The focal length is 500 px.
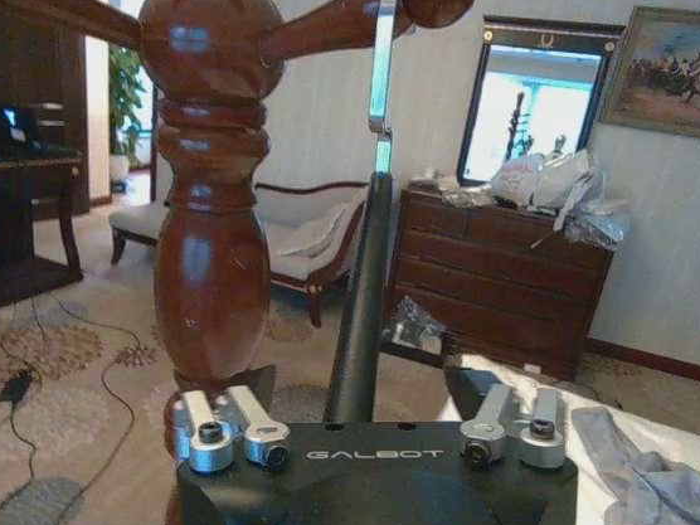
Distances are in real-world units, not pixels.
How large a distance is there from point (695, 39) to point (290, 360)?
273.9cm

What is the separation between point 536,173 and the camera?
2.83m

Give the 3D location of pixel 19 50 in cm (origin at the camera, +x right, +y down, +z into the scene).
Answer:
(-247.2, -158.4, 360.8)

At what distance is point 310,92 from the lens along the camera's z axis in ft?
11.27

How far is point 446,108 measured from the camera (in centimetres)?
317.4

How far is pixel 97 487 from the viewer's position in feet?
5.32

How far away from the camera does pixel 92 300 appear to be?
113.80 inches

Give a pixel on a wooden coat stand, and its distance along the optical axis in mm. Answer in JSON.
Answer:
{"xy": [212, 209], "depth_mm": 313}

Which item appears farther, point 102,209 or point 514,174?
point 102,209

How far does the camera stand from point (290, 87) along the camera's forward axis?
346.6 centimetres

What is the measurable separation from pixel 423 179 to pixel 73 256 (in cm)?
224.3

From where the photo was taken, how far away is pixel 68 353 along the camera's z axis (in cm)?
233.0

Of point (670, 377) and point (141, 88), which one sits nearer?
point (670, 377)

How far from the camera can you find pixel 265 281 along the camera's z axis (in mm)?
349

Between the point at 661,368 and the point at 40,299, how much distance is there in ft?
12.43

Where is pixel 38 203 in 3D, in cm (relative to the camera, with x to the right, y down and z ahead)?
(-257.7, -49.0, 399.3)

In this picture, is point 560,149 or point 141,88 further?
point 141,88

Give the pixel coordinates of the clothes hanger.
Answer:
[356, 309]

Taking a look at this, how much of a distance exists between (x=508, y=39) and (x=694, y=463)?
8.126 feet
